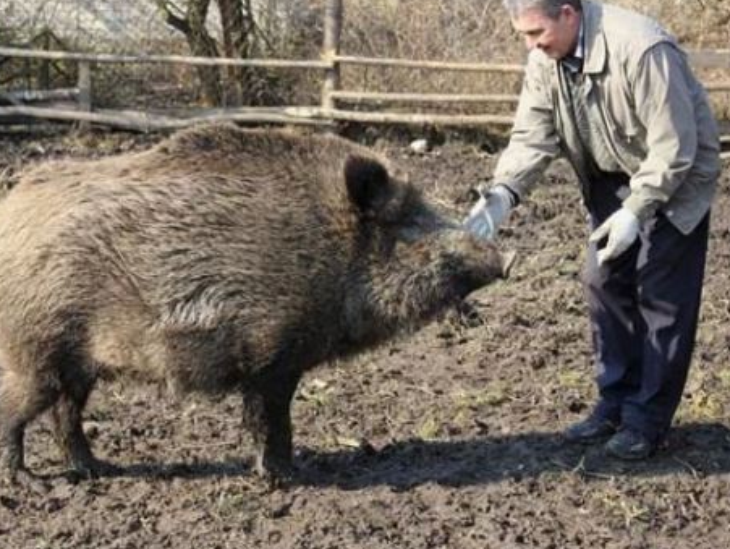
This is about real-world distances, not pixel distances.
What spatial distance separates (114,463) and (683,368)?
90.2 inches

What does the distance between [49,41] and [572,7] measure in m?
10.2

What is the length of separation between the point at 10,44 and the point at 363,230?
426 inches

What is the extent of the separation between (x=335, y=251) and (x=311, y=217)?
0.16m

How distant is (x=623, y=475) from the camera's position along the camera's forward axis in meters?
5.35

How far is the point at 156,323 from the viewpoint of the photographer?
16.2 feet

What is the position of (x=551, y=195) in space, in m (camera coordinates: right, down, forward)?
(1.41, -0.60, 10.42)

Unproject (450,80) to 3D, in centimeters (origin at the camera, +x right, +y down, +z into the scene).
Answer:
(83, -188, 1323)

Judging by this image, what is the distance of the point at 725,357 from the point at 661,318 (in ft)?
5.13

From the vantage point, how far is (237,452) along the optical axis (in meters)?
5.68

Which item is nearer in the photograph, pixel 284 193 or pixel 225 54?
pixel 284 193

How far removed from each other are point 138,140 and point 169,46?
3.35 meters

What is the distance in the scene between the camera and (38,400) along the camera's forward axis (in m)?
5.09

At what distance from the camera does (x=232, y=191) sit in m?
5.08

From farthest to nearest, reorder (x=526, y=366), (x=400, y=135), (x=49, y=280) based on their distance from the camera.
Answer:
(x=400, y=135) → (x=526, y=366) → (x=49, y=280)

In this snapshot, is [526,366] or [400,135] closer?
[526,366]

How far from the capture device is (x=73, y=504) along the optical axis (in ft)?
16.8

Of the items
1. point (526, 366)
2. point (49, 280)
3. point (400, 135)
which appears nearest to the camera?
point (49, 280)

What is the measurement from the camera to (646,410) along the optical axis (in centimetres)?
543

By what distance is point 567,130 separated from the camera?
5.26 m

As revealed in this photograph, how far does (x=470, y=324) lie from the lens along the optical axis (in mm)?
7298

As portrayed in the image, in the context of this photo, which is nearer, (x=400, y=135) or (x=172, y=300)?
(x=172, y=300)

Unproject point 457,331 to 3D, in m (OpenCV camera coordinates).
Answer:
(0.48, 0.30, 7.20)
